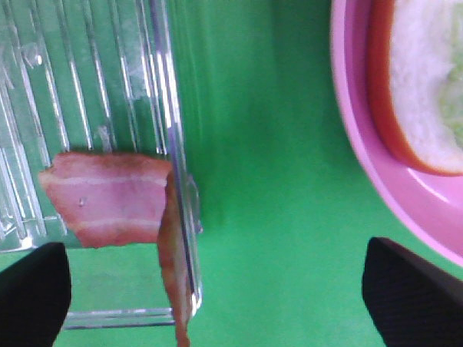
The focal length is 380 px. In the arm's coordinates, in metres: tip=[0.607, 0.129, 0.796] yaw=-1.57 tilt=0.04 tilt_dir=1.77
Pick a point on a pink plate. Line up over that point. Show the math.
Pink plate: pixel (426, 201)
Going straight down, the gripper lands at: (218, 186)
Offset right in the picture ≈ 0.087 m
Offset up in the picture ≈ 0.004 m
Picture right, in the arm's axes = (cos(yaw), sin(yaw)) = (cos(-1.57), sin(-1.57)) = (0.001, -1.000)
Picture up, in the arm's axes = (-sin(yaw), cos(yaw)) = (1.000, 0.001)
Move = offset right × picture right + offset up × picture up = 0.087 × (0.001, -1.000) + 0.004 × (1.000, 0.001) = (0.004, -0.087) m
Target = tip + move = (0.607, 0.129) + (0.004, -0.087) = (0.611, 0.042) m
Distance to move = √(0.004² + (-0.087)²) = 0.087 m
Lined up to begin with (within 0.02 m)? 0.087 ≥ 0.02, so no
